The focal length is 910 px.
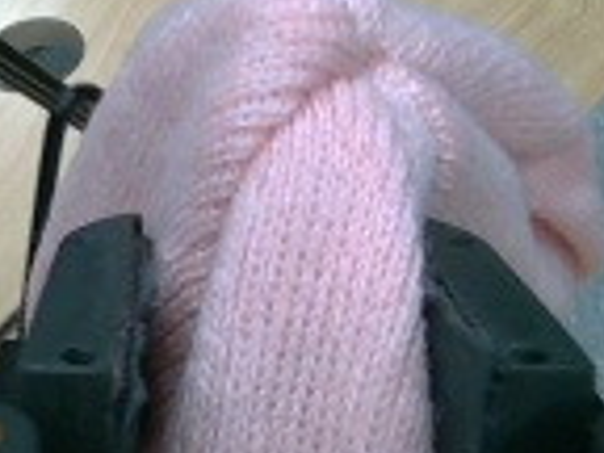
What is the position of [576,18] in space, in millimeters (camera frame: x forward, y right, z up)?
(413, 116, 89)

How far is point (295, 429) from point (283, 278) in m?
0.014

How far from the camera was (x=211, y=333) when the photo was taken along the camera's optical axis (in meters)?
0.087

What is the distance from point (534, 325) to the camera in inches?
3.34

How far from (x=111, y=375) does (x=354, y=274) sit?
1.07 inches

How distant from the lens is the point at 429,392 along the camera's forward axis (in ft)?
0.293

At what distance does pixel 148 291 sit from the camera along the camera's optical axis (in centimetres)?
9.1

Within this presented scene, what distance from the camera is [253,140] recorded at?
93 millimetres

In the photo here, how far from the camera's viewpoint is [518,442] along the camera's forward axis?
0.261ft

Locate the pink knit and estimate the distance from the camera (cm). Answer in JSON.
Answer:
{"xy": [291, 346], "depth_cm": 8.7}

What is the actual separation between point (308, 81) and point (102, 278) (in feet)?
0.101

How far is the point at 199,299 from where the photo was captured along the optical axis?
0.295 feet

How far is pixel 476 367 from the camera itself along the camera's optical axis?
0.268 ft

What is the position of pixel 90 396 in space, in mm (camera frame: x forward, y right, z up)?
(73, -17, -14)
